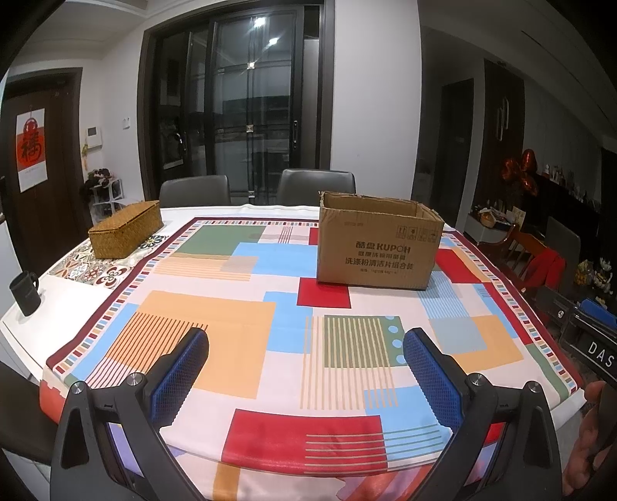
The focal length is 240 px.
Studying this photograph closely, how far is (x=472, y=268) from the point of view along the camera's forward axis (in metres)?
0.534

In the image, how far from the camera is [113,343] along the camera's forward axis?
289 mm

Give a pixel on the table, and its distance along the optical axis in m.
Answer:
(270,347), 0.328 m

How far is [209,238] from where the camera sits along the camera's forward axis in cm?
64.2

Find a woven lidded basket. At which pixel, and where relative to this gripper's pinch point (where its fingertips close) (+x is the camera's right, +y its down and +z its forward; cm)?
(125,229), offset (-51.0, -12.6, 39.7)

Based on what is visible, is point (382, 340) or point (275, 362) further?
point (382, 340)

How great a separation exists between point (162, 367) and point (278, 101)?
174.7 cm

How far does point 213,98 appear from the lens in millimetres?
1364

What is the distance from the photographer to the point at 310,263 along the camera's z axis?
1.757ft

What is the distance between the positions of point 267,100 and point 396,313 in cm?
162.7

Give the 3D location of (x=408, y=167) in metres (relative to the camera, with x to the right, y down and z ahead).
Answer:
(0.704, -0.649, 1.431)

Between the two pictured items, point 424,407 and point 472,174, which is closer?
point 424,407

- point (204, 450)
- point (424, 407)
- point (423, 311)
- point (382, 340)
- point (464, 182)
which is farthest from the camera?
point (464, 182)

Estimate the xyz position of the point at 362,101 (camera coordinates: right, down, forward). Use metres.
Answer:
(0.362, -1.024, 1.237)

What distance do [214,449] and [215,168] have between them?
185.7 centimetres

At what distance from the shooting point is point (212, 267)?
509 mm

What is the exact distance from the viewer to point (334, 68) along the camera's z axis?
1129 mm

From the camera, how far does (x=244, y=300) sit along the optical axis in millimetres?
416

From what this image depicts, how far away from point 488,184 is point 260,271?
2.796 m
